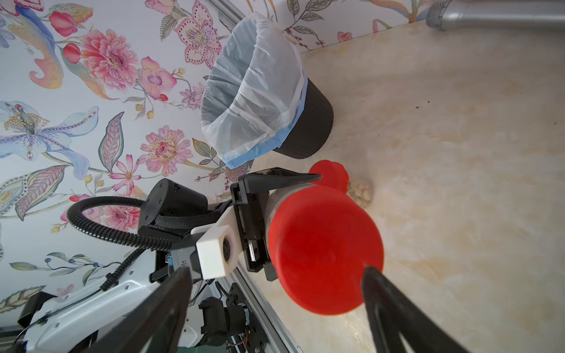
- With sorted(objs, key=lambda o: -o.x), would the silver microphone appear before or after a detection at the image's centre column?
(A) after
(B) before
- (B) before
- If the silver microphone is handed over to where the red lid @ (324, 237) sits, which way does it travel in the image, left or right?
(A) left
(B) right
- (A) left
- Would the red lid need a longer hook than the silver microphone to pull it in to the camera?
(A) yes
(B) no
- (B) no
